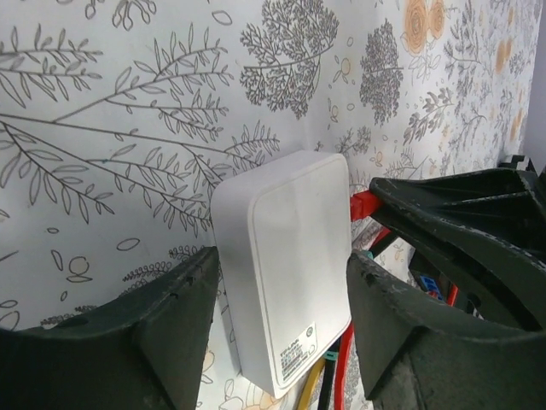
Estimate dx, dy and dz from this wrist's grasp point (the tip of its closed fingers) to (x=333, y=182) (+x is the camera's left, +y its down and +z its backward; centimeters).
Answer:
(-2.5, -3.1, -1.9)

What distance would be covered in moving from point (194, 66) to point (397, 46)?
6.52 inches

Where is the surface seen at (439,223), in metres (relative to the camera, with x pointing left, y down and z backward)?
(-0.084, 0.009, -0.183)

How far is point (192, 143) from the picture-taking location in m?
0.138

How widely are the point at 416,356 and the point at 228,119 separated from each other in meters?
0.112

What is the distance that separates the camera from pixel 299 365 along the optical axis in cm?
17.5

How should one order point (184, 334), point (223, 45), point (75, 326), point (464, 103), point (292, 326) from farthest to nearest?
point (464, 103) > point (292, 326) > point (223, 45) > point (184, 334) > point (75, 326)

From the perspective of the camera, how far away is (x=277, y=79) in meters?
0.166

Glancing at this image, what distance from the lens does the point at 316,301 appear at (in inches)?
6.80

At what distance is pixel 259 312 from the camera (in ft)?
0.489

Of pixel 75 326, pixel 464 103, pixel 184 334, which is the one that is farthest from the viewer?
pixel 464 103

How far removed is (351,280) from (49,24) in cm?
12.2

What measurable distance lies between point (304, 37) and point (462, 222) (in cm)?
12.1

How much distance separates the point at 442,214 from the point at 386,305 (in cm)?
12.2

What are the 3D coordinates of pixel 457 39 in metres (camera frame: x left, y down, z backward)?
(-0.166, -0.149, -0.324)

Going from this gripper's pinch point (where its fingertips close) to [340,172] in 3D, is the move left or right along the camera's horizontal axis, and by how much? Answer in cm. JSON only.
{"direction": "right", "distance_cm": 2.9}

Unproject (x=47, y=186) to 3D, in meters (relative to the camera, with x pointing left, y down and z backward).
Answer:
(0.064, -0.005, -0.105)

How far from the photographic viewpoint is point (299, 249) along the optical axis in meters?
0.158

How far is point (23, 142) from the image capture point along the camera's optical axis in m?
0.099

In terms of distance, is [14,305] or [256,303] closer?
[14,305]

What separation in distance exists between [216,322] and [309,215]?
63 mm

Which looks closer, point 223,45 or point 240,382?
point 223,45

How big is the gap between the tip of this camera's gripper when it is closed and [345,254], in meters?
0.050

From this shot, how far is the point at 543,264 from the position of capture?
14.4 centimetres

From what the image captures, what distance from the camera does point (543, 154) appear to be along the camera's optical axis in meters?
0.677

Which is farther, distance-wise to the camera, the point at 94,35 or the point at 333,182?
the point at 333,182

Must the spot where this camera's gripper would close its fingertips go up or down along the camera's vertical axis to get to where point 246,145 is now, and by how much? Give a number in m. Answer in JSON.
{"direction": "up", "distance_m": 0.046}
